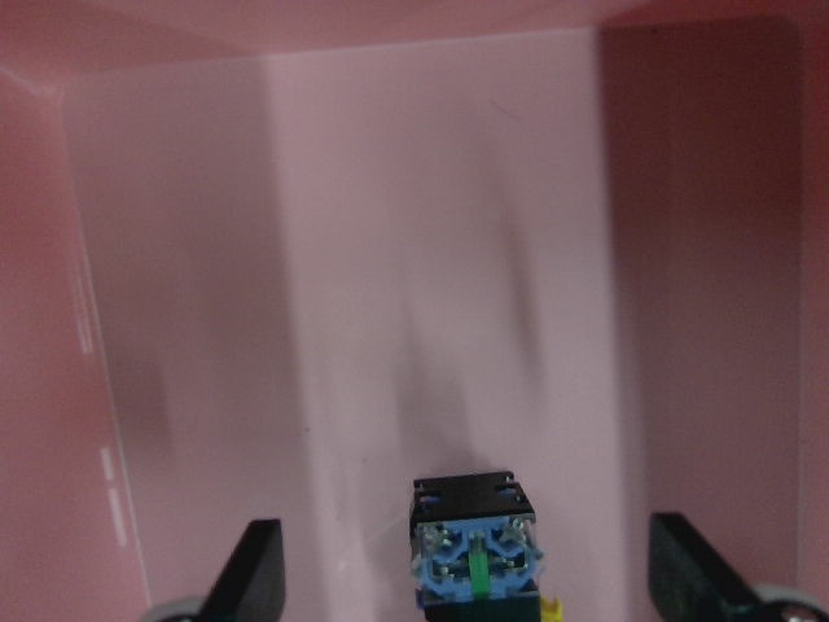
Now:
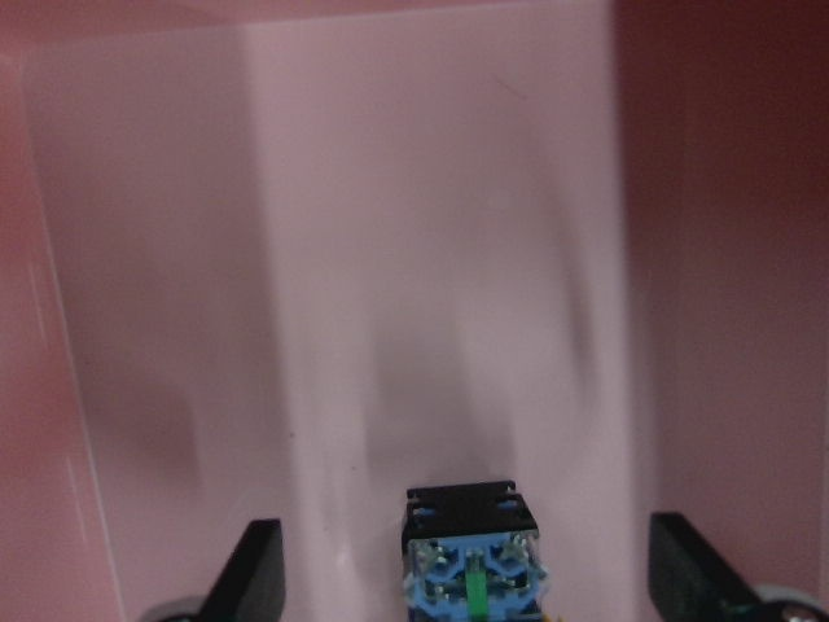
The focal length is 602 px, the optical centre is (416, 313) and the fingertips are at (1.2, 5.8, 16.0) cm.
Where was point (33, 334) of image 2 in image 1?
[70, 338]
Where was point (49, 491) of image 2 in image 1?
[85, 483]
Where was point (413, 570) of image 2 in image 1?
[421, 552]
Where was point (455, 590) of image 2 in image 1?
[459, 570]
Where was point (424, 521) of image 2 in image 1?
[430, 507]
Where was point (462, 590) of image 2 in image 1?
[466, 570]
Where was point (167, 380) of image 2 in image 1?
[193, 380]
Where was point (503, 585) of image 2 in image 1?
[503, 565]
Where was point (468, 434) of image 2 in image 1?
[469, 429]
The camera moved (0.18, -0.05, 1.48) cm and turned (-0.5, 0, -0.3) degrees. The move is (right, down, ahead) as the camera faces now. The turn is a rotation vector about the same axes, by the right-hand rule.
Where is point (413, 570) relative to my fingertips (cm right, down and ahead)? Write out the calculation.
Match in image 1: (421, 552)
Lens distortion: small
With the camera's turn undone = (421, 552) rotated by (0.5, 0, 0.3) degrees = (420, 546)
Parallax in y = 546 - 570 = -24 px
Pixels from centre = 546 - 313 = 233 px
Depth = (focal length · move down - pixels from centre · move ahead) / parallax = (602 · (-0.05) - 233 · 1.48) / (-24) = (-30.1 - 344.84) / (-24) = -374.94 / (-24) = 15.6 cm
Right of the camera = (x - centre x) · depth / focal length = (413 - 416) · 15.6 / 602 = -0.1 cm
Down from the camera = (y - centre y) · depth / focal length = (570 - 313) · 15.6 / 602 = 6.7 cm
Offset = (right, down, depth) - fingertips = (-0.1, 6.7, 15.6) - (1.2, 5.8, 16.0) = (-1.3, 0.9, -0.4) cm
Between the fingers? yes
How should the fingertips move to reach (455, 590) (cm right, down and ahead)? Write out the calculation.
Match in image 1: (459, 570)
Lens distortion: small
With the camera's turn undone = (459, 570) rotated by (0.5, 0, 0.3) degrees = (458, 564)
Parallax in y = 564 - 590 = -26 px
Pixels from centre = 564 - 313 = 251 px
Depth = (focal length · move down - pixels from centre · move ahead) / parallax = (602 · (-0.05) - 251 · 1.48) / (-26) = (-30.1 - 371.48) / (-26) = -401.58 / (-26) = 15.4 cm
Right of the camera = (x - centre x) · depth / focal length = (455 - 416) · 15.4 / 602 = 1.0 cm
Down from the camera = (y - centre y) · depth / focal length = (590 - 313) · 15.4 / 602 = 7.1 cm
Offset = (right, down, depth) - fingertips = (1.0, 7.1, 15.4) - (1.2, 5.8, 16.0) = (-0.2, 1.3, -0.6) cm
Between the fingers? maybe
